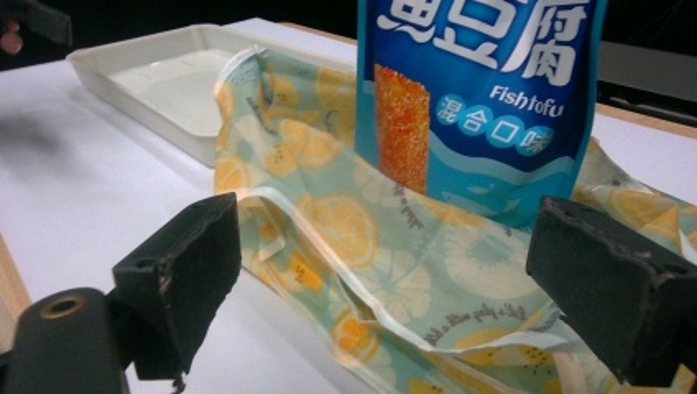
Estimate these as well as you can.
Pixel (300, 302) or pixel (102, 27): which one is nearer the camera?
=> Pixel (300, 302)
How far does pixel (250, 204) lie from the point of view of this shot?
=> 19.3 cm
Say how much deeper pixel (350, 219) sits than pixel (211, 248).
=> 12.3 cm
